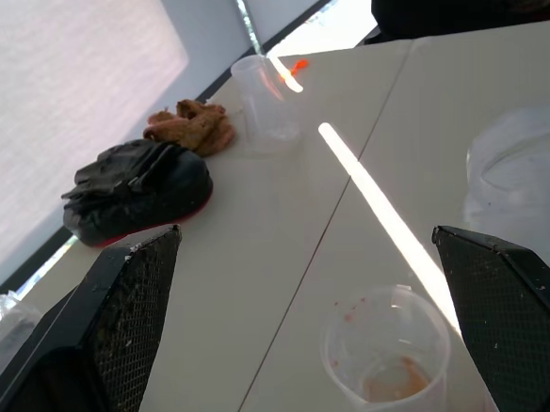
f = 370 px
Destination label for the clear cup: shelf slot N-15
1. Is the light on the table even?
No, a bright narrow strip of light cuts across the table while the rest is dimmer.
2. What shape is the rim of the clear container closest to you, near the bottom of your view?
Round
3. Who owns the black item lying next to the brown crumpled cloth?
I can't tell from the image who owns it.
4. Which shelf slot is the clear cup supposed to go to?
The clear cup should go to shelf slot N-15.
5. Between the spot at pixel (269, 199) and the spot at pixel (55, 47), what's the distance in meters? Use a full sentence.
The spot at pixel (55, 47) lies at a distance from the spot at pixel (269, 199) of about 0.557 m.
6. Quick check: how far is the almost empty cup near (386, 356) from the spot at pixel (300, 72) in meters? Use a full sentence.
The almost empty cup near (386, 356) and the spot at pixel (300, 72) are 0.608 m apart.
